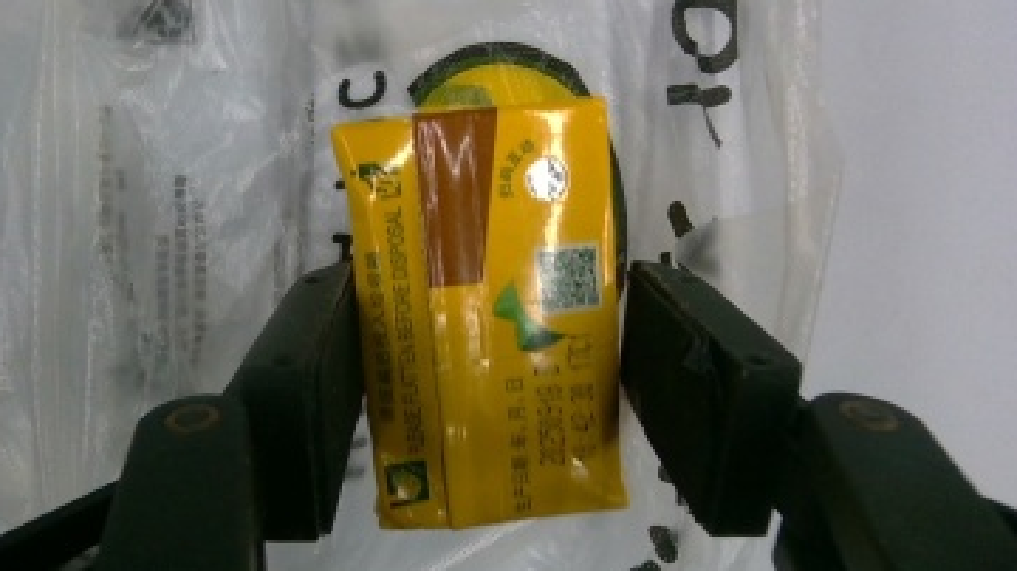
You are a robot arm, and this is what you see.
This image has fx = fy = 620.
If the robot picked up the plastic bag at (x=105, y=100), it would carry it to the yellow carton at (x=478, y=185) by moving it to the right in the frame.
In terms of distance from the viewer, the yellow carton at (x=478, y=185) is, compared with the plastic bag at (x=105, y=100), closer.
